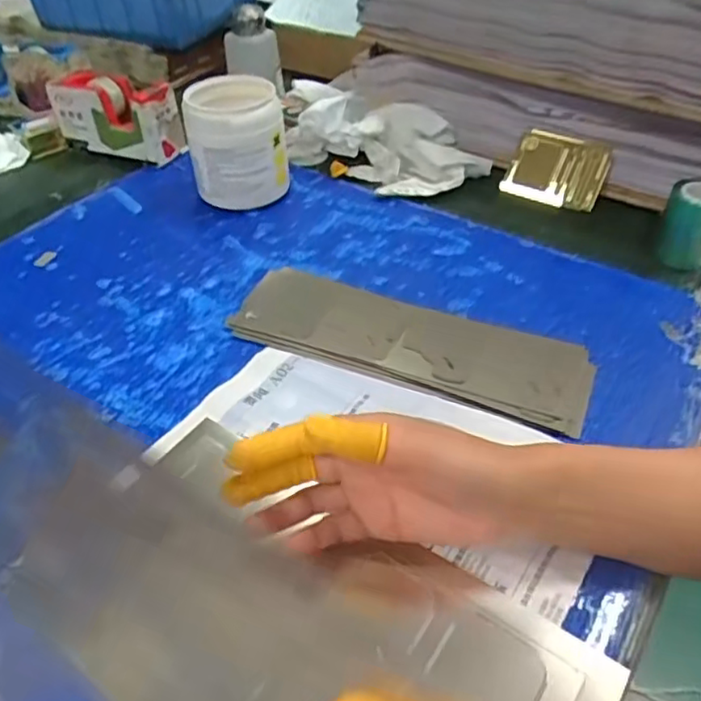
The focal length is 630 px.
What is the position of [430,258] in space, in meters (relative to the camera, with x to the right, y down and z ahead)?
(0.074, -0.086, 0.585)

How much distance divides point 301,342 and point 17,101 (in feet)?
1.891

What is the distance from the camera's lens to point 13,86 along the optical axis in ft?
2.611

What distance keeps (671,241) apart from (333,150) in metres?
0.361

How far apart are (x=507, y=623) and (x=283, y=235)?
0.407 metres

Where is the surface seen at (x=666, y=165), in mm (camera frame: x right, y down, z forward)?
(302, -176, 603)

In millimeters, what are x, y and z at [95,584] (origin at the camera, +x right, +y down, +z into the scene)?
(-145, 133, 362)

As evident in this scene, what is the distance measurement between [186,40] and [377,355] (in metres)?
0.579

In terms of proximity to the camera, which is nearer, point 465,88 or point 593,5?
point 593,5

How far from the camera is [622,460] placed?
1.124 feet

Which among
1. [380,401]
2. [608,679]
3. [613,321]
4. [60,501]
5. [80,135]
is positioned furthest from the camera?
[80,135]

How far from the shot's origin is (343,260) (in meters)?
0.584

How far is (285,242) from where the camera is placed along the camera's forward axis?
1.990 feet

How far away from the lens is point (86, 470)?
420 millimetres

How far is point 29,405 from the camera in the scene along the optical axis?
45.6cm

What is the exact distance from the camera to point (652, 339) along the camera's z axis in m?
0.498

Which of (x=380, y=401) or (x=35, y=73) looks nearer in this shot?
(x=380, y=401)

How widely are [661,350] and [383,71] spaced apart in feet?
1.413

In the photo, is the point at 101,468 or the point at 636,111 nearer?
the point at 101,468

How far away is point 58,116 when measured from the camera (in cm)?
72.1

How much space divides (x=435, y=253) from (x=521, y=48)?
0.708 ft

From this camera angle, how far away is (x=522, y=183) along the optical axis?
691 millimetres

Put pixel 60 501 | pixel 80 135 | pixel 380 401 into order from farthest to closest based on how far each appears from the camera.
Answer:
pixel 80 135, pixel 380 401, pixel 60 501
